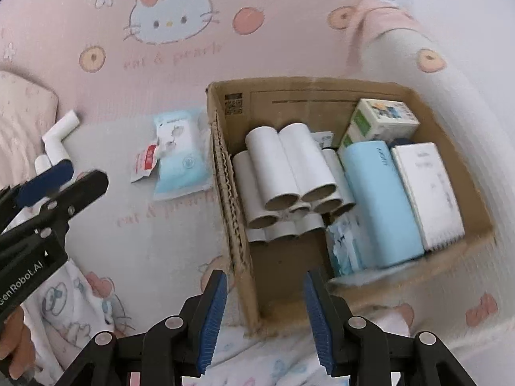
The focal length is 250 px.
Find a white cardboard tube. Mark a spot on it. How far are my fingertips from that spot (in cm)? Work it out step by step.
Where the fingertips would meet: at (263, 280), depth ≈ 12.9 cm
White cardboard tube: at (273, 174), depth ≈ 27.3 cm
Ahead = object depth − fingertip depth = 27.3 − 12.9 = 14.4 cm
Right of the fingertips ≈ 1.3 cm
Down from the fingertips ≈ -7.9 cm
Straight-line distance = √(ahead² + right² + down²) = √(14.4² + 1.3² + (-7.9)²) = 16.5 cm
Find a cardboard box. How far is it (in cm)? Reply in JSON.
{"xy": [269, 273], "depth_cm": 34.5}
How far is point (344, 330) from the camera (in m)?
0.073
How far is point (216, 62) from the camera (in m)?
0.469
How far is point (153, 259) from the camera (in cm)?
34.9
